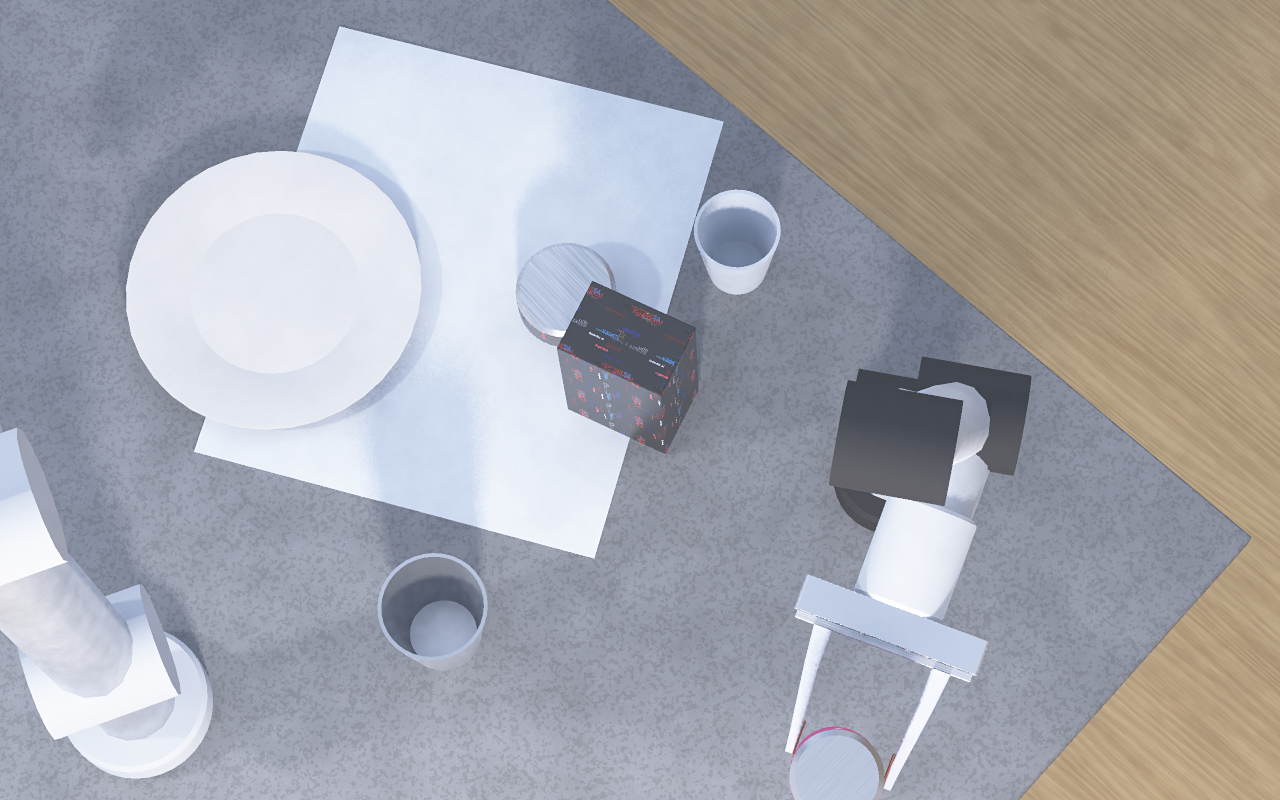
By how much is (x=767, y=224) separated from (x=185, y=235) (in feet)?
1.654

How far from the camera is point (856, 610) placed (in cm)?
208.8

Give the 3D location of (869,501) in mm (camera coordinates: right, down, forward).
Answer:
(189, 84, 2426)

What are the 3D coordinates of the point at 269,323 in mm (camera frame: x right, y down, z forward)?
(-317, -65, 2523)

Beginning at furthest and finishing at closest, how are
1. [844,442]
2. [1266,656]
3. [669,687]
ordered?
[1266,656] > [669,687] > [844,442]

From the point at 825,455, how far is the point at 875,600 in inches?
15.73

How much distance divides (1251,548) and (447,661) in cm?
134.9

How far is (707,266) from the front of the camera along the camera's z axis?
2474mm

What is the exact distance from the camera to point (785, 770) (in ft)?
7.858

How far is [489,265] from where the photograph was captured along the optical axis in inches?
99.88

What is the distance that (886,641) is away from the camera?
2085mm

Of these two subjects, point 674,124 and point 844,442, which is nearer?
point 844,442

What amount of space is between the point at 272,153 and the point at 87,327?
8.62 inches

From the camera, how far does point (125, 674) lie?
222.7cm

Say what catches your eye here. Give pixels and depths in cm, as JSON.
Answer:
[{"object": "cup", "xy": [434, 610], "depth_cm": 244.2}, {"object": "can", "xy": [558, 287], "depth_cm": 249.1}]

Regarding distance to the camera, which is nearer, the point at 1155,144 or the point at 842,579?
the point at 842,579

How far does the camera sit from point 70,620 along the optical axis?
2.051 metres

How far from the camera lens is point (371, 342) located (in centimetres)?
250.7
